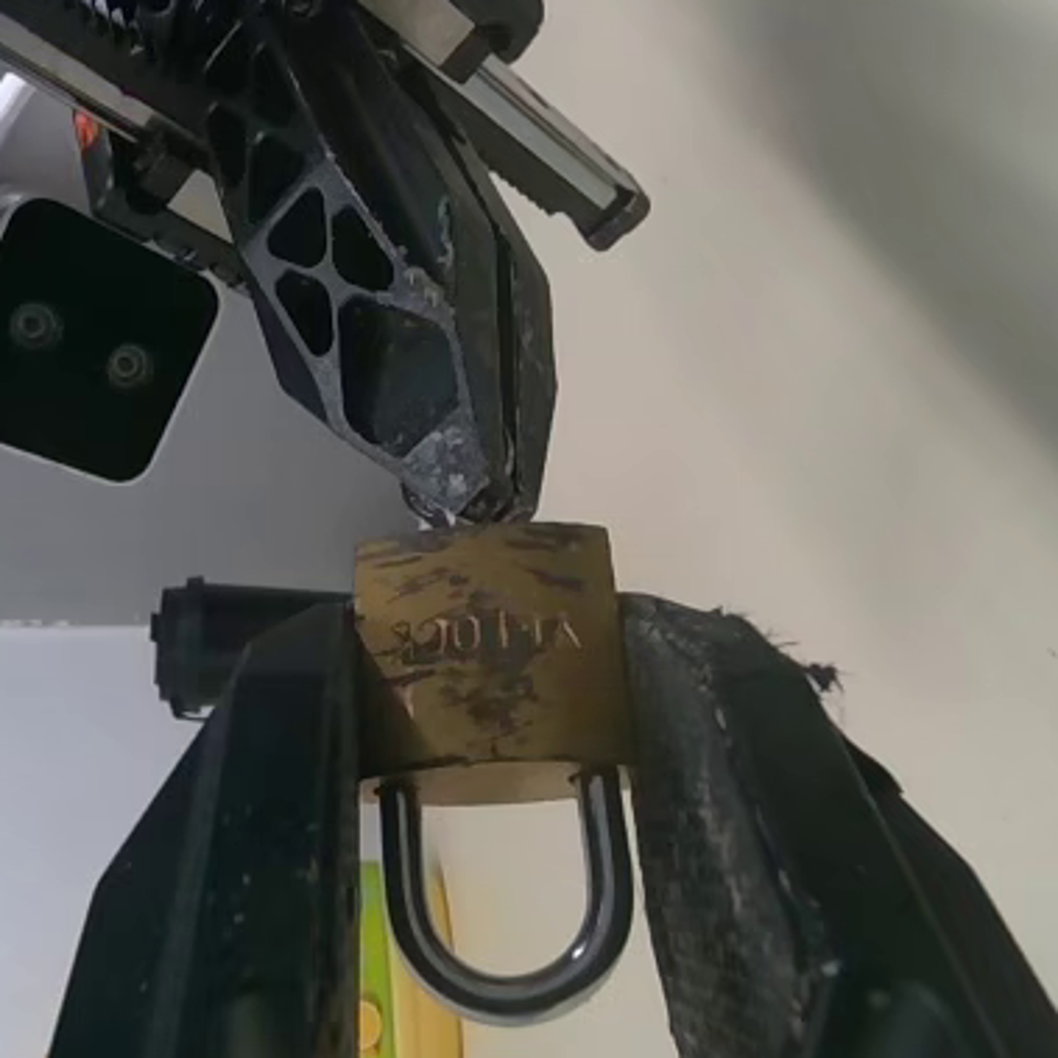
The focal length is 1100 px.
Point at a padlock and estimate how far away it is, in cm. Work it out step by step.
Position in the image: (489, 626)
Edge pixels: (488, 529), (504, 1022)
Size in the image = sqrt((504 - 488)**2 + (1022 - 529)**2) = 493 px
Physical size ~ 4.4 cm
Depth = focal length * physical size / size in the image = 1100 * 4.4 / 493 = 9.8 cm
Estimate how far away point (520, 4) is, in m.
0.14
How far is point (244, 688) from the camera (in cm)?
8.3
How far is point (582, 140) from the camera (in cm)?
17.0
